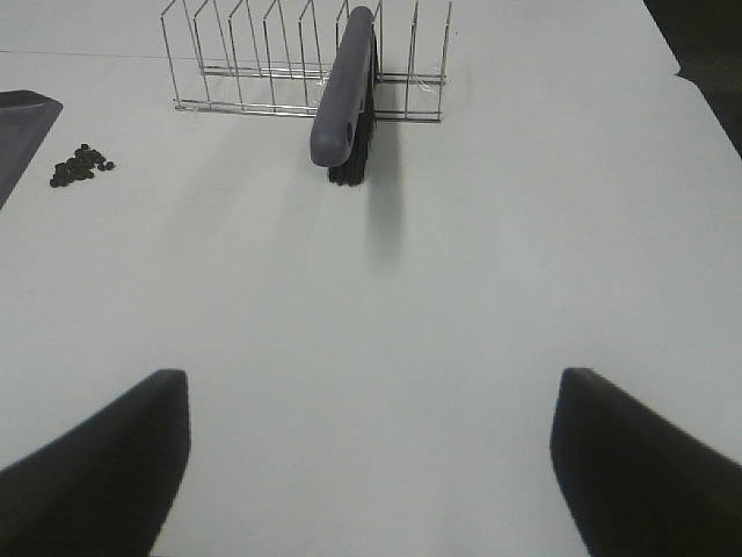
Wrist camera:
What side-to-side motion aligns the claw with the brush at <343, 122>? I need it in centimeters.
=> 1.3 left
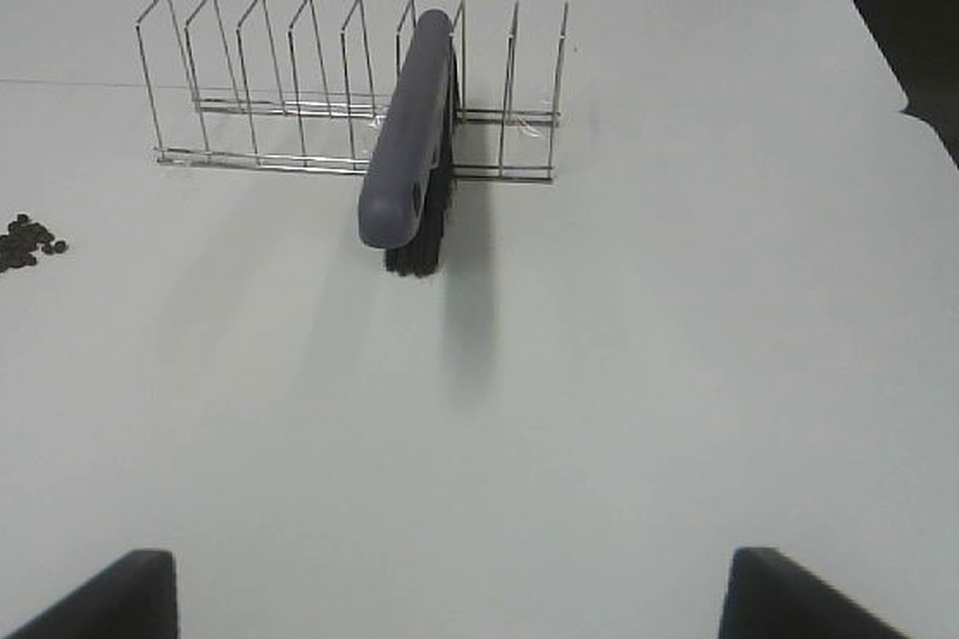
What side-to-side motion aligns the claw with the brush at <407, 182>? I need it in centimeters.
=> 1.3 left
